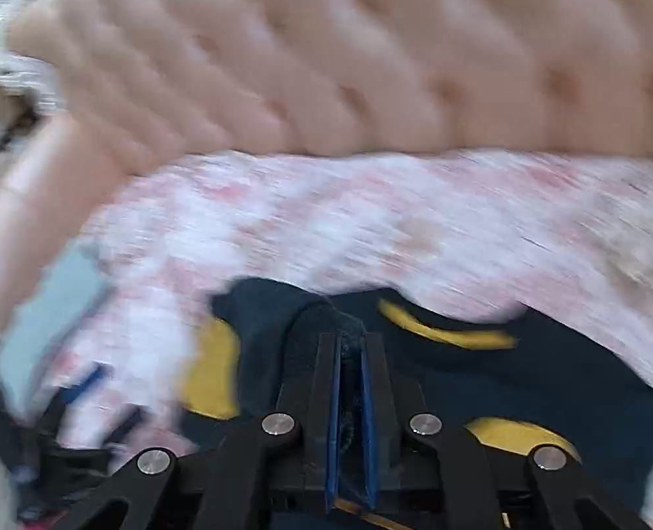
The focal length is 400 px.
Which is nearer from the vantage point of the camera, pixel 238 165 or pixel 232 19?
pixel 232 19

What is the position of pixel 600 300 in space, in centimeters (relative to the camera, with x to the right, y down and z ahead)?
(23.0, 3.4, 28.2)

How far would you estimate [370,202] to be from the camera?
458 millimetres

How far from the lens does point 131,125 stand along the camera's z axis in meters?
0.73

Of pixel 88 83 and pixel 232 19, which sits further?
pixel 88 83

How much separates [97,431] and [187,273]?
0.791 feet

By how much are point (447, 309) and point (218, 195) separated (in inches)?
15.67

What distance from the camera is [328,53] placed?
0.47 meters

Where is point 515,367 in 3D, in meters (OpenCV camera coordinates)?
(0.138, 0.078, 0.267)

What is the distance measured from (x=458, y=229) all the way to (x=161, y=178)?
0.56 meters

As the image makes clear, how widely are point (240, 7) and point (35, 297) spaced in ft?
1.88

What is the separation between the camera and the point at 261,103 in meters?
0.58

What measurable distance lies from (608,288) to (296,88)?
1.536 feet

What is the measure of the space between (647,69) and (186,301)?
604 millimetres

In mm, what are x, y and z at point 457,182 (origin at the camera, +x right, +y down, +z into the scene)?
(146, -92, 426)

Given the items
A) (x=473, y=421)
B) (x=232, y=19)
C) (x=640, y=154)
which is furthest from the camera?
(x=232, y=19)

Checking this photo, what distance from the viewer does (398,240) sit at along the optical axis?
0.41 meters

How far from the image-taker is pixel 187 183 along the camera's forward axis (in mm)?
651

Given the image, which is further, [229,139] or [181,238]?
[229,139]

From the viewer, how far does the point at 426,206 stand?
41.9cm

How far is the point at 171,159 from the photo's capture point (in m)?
0.77

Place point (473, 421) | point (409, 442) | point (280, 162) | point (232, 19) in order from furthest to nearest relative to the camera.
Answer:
point (280, 162)
point (232, 19)
point (473, 421)
point (409, 442)

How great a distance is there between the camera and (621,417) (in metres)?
0.20
